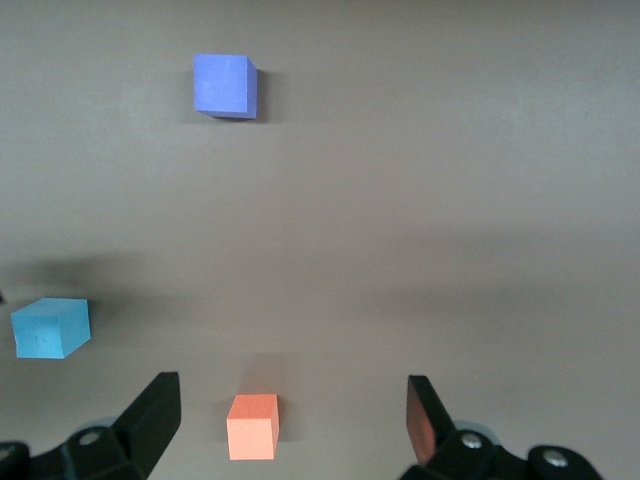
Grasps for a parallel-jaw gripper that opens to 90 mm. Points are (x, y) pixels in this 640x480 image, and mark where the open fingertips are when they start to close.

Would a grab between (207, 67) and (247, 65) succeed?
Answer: No

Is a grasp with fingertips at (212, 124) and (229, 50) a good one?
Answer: Yes

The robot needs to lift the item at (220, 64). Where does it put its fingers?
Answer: [[192, 87], [262, 90]]

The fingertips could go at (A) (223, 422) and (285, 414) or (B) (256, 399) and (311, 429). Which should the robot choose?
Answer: A

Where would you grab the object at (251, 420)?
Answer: [[226, 409], [282, 437]]

